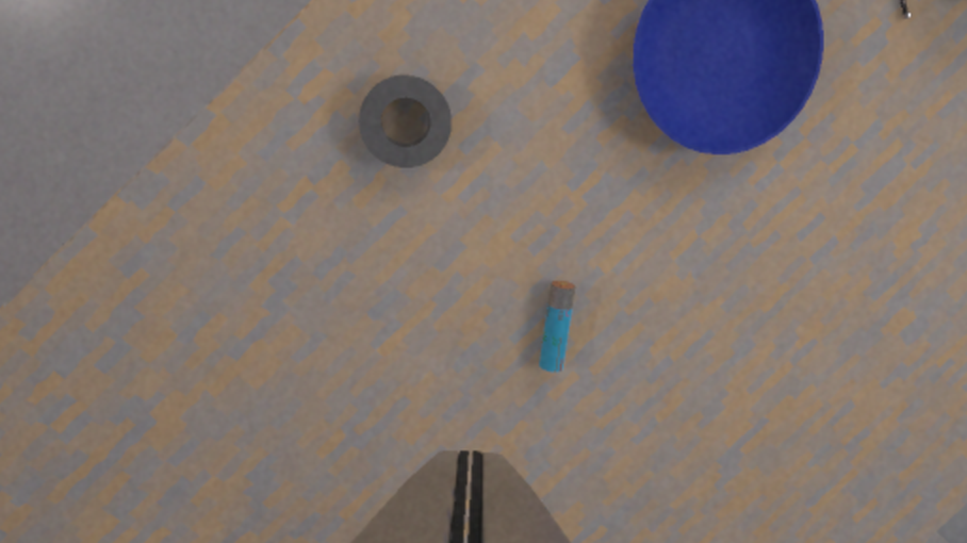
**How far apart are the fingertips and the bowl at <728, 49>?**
14.9 inches.

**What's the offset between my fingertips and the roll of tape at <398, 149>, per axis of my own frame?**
2.1 inches to the left, 3.0 inches up, 10.4 inches forward.

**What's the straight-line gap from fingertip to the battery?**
12.3 inches.

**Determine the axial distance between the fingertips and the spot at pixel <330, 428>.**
12.2 inches.

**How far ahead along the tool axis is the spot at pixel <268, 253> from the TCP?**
11.1 inches.

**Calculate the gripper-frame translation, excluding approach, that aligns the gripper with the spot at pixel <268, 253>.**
5.7 inches to the left, 0.3 inches up.

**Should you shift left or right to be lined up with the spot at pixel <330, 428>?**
Left.

